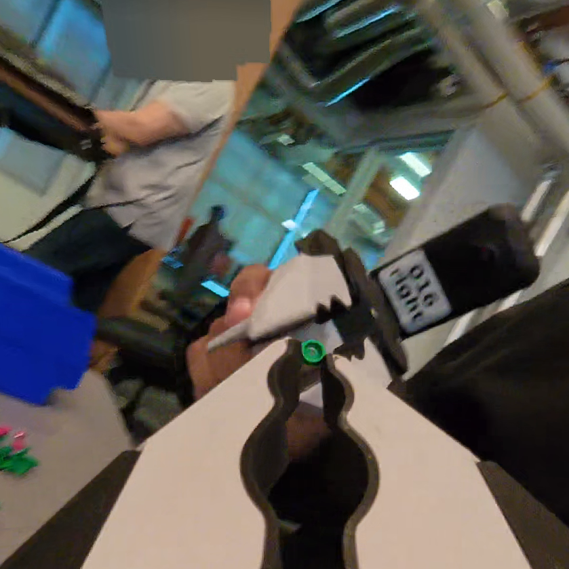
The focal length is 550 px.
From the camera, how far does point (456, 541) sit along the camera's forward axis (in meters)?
0.071

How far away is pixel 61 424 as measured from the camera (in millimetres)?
513

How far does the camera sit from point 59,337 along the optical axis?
520mm

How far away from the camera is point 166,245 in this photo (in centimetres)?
232.6

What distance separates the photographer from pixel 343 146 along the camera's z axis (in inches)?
197.96

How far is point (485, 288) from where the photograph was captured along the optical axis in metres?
0.284

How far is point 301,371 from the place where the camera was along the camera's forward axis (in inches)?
4.67

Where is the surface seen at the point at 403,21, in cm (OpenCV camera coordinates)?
(73.7, -149.2, 364.4)

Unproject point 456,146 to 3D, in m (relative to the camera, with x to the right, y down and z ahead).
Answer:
(1.060, -0.778, 3.502)

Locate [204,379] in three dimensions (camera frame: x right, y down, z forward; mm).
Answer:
(-38, 49, 268)

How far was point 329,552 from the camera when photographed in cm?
35.8

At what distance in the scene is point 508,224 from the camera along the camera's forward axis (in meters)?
0.276
